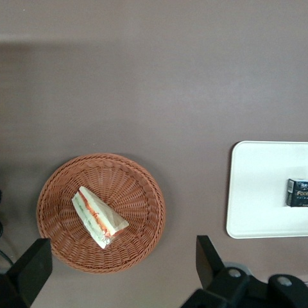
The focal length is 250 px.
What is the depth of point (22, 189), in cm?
59.8
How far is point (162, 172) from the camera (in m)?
0.627
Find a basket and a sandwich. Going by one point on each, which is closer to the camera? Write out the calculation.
Basket: at (142, 192), depth ≈ 61.4 cm
Sandwich: at (98, 217), depth ≈ 52.9 cm
Comparison: 52.9 < 61.4
Closer to the camera: sandwich
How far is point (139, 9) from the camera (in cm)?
56.1
